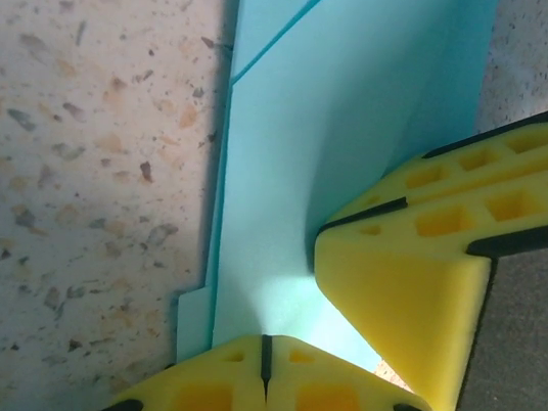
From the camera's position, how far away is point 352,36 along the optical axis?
9.0 centimetres

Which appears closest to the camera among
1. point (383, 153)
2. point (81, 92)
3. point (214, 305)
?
point (81, 92)

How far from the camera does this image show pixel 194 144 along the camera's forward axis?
2.90 inches

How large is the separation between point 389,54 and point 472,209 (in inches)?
1.77

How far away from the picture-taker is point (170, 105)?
0.228 feet

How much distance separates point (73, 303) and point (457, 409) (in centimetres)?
7.2

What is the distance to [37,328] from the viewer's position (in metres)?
0.063

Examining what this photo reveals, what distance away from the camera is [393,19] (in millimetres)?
97

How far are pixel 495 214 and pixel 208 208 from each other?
0.055m

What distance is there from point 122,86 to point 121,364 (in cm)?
5.1

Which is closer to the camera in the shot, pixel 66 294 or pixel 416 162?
pixel 66 294

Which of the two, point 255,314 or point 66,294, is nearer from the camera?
point 66,294

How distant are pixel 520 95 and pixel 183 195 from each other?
5.31 inches

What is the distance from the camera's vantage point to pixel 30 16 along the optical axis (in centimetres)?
5.5

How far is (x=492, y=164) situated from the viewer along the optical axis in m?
0.087

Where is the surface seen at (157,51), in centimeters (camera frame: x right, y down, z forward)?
(-2.0, -2.6, 6.6)

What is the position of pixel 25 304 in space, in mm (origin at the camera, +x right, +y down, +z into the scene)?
(-40, 16, 62)

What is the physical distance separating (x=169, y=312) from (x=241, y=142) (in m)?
0.036

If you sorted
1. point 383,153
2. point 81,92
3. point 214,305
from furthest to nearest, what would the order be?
1. point 383,153
2. point 214,305
3. point 81,92

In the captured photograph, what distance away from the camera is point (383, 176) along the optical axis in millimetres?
106

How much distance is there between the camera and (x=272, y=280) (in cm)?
9.0

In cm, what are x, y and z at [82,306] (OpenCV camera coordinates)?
(-3.3, 1.7, 6.7)

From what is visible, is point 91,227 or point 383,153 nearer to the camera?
point 91,227
